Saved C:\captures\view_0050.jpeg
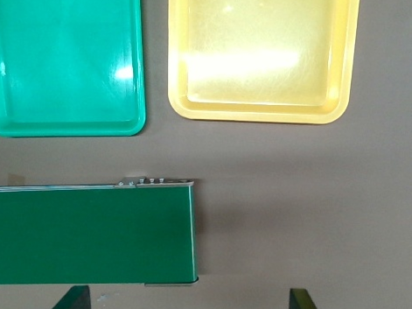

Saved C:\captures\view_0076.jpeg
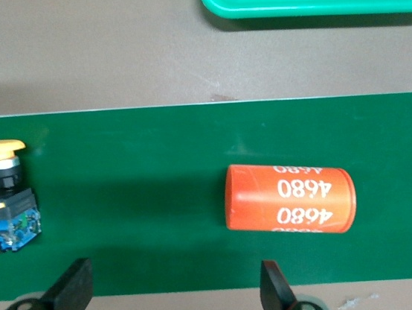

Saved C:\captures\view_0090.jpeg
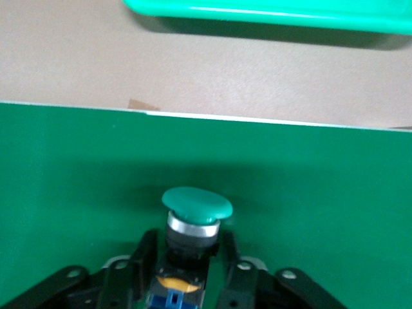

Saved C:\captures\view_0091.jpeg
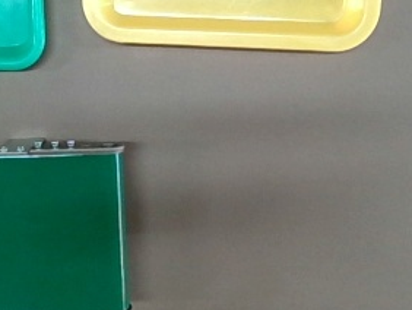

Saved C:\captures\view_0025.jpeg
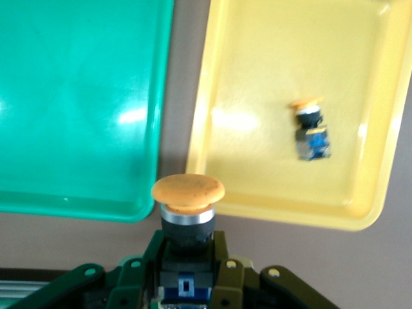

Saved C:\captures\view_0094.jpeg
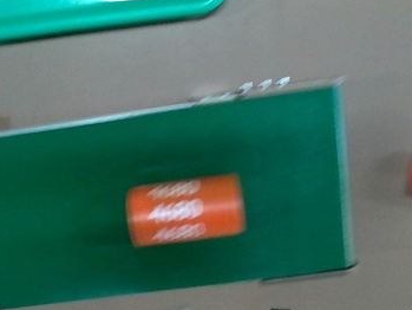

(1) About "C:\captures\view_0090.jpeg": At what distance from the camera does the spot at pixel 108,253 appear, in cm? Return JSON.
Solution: {"value_cm": 15.8}
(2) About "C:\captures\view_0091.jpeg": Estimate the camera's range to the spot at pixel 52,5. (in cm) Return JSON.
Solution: {"value_cm": 52.0}
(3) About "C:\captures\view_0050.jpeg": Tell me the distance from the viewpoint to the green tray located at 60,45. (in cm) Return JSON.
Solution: {"value_cm": 53.6}
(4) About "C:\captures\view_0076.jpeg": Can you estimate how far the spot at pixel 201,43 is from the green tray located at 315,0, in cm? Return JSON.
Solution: {"value_cm": 11.5}
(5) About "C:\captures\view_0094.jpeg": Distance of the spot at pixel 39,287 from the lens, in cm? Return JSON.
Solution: {"value_cm": 37.1}
